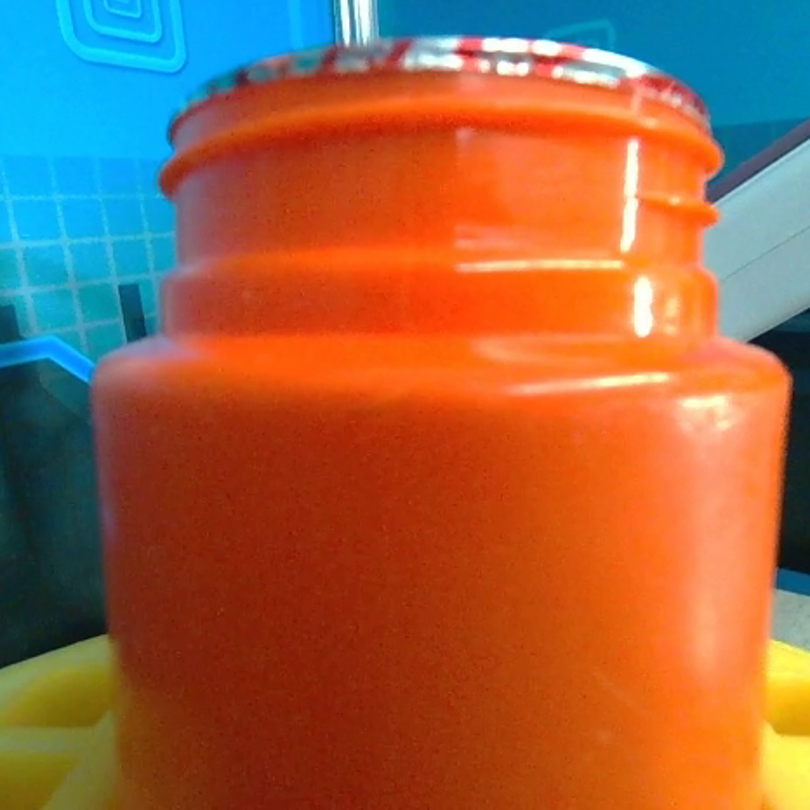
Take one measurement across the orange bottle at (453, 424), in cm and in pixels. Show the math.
True size ≈ 5.3 cm
Endpoints: (96, 424), (784, 424)
Size in pixels = 784 - 96 = 688 px
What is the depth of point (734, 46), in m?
0.565
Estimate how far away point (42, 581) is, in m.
0.561
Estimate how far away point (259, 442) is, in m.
0.044
